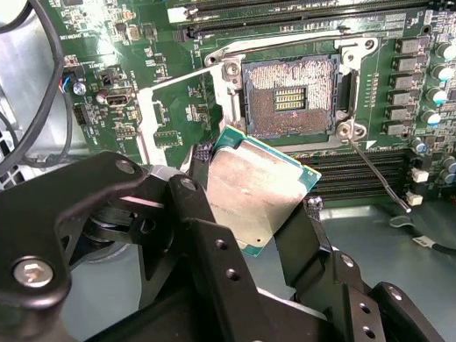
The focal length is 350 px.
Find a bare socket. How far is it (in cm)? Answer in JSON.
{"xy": [290, 94], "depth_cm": 21.9}
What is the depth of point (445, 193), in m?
0.263
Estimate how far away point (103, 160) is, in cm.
10.5
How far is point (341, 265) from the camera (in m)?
0.118
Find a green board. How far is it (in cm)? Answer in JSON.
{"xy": [158, 50], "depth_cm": 20.8}
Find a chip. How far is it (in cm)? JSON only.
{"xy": [259, 195], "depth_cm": 14.7}
